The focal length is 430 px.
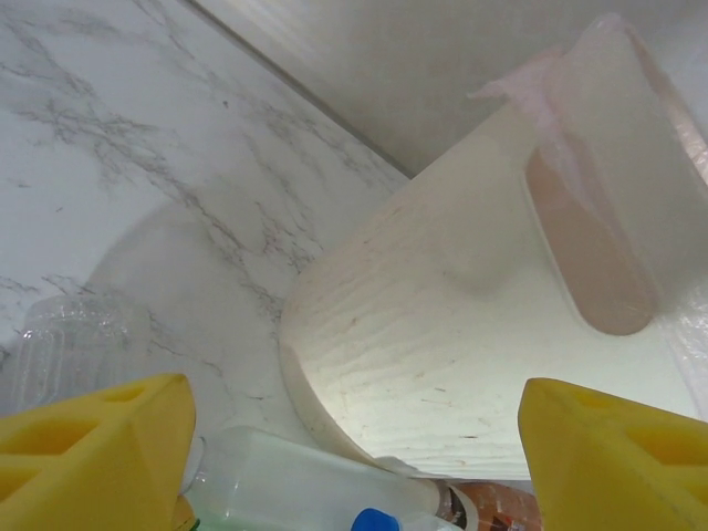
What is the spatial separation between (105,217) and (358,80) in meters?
0.353

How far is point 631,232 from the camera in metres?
0.158

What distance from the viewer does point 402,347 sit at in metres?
0.253

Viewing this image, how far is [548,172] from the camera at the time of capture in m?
0.191

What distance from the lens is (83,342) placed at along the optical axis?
274 millimetres

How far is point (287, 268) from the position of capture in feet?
1.328

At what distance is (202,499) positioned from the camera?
0.248 m

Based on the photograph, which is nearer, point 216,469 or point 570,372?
point 570,372

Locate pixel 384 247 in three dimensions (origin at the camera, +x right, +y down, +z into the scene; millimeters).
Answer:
(20, -10, 278)

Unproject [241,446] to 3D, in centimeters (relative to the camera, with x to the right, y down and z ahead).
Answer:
(-6.8, 11.2, 26.3)

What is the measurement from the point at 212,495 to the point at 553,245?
0.228 m

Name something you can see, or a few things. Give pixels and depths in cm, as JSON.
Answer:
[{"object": "bin wall", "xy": [465, 354], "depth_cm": 22.2}]

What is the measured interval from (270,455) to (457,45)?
45.9cm

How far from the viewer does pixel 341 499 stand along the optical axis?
0.301 meters

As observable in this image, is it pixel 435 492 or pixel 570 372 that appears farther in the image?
pixel 435 492

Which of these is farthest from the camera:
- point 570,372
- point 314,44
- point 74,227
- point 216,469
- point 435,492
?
point 314,44

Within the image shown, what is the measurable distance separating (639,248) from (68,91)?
0.392 m

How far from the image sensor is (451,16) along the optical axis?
0.462m
